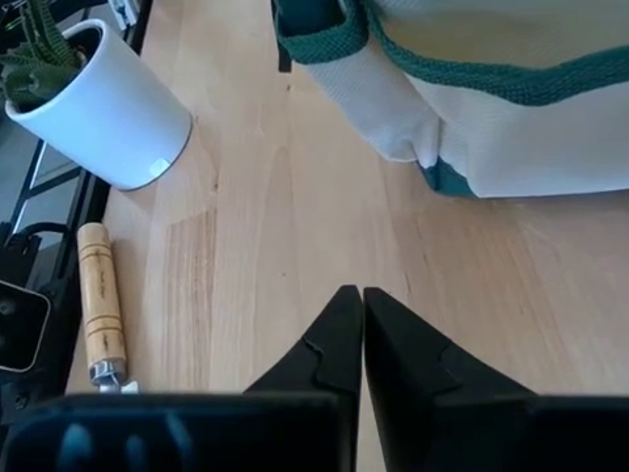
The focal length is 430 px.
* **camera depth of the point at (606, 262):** 14 centimetres
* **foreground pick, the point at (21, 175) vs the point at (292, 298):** the point at (292, 298)
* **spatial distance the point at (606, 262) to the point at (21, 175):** 267 centimetres
